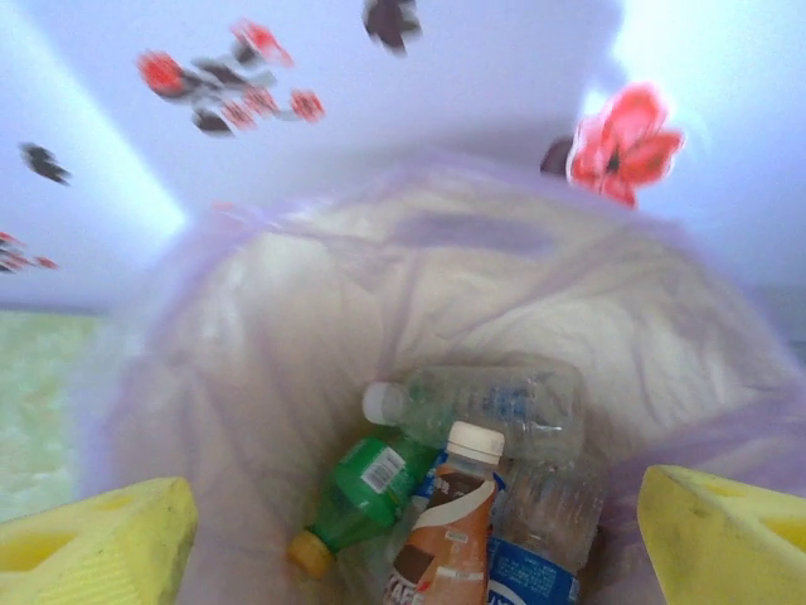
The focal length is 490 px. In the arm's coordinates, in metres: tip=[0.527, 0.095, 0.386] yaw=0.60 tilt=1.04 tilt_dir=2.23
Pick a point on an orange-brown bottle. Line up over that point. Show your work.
Orange-brown bottle: pixel (441, 566)
Where the gripper would land: (459, 586)
Gap right in the picture ≈ -0.009 m
Gap up in the picture ≈ 0.010 m
Picture right, in the arm's axes = (cos(yaw), sin(yaw)) = (cos(0.60), sin(0.60)) = (0.825, 0.565)
Picture up, in the arm's axes = (-sin(yaw), cos(yaw)) = (-0.565, 0.825)
Move = gap right × picture right + gap up × picture up = -0.009 × (0.825, 0.565) + 0.010 × (-0.565, 0.825) = (-0.013, 0.003) m
Goal = tip + move = (0.527, 0.095) + (-0.013, 0.003) = (0.514, 0.098) m
Length of the move = √((-0.013)² + 0.003²) = 0.013 m
Lined up to begin with (within 0.02 m)? 0.013 < 0.02, so yes
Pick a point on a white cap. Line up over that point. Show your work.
White cap: pixel (480, 444)
Where the gripper would land: (459, 586)
Gap right in the picture ≈ 0.018 m
Gap up in the picture ≈ 0.072 m
Picture right, in the arm's axes = (cos(yaw), sin(yaw)) = (cos(0.60), sin(0.60)) = (0.825, 0.565)
Picture up, in the arm's axes = (-sin(yaw), cos(yaw)) = (-0.565, 0.825)
Move = gap right × picture right + gap up × picture up = 0.018 × (0.825, 0.565) + 0.072 × (-0.565, 0.825) = (-0.026, 0.070) m
Goal = tip + move = (0.527, 0.095) + (-0.026, 0.070) = (0.501, 0.165) m
Length of the move = √((-0.026)² + 0.070²) = 0.075 m
Lined up to begin with (within 0.02 m)? 0.075 ≥ 0.02, so no
